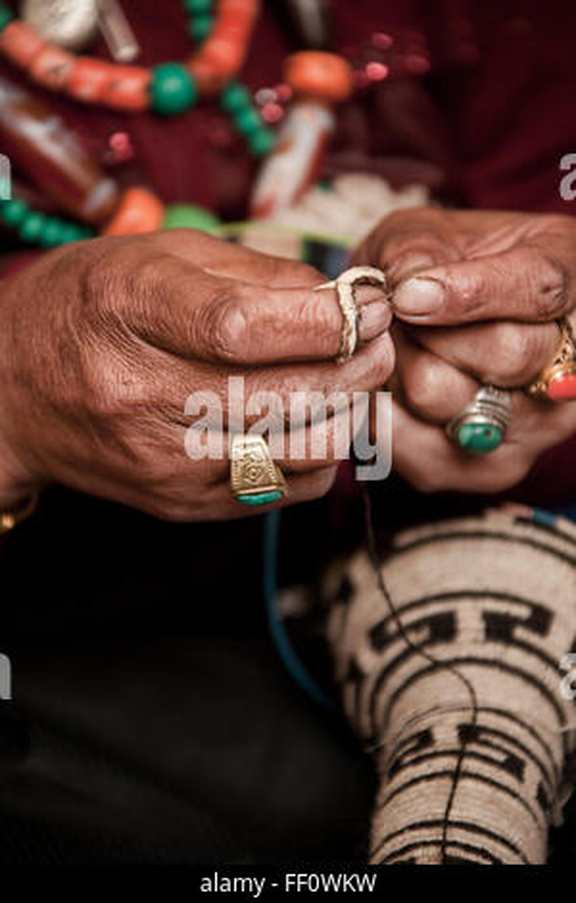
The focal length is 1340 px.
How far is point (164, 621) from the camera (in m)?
0.452
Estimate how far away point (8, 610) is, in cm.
44.2
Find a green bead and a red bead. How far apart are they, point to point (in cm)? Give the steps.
Green bead: at (191, 218), depth ≈ 45.6 cm
Red bead: at (319, 75), depth ≈ 47.2 cm
Offset in the image plane ≈ 6.9 cm
Depth offset = 47.2 - 45.6 = 1.6 cm
Straight-line distance = sqrt(offset in the image plane^2 + depth offset^2) = sqrt(6.9^2 + 1.6^2) = 7.1 cm
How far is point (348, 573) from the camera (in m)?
0.401
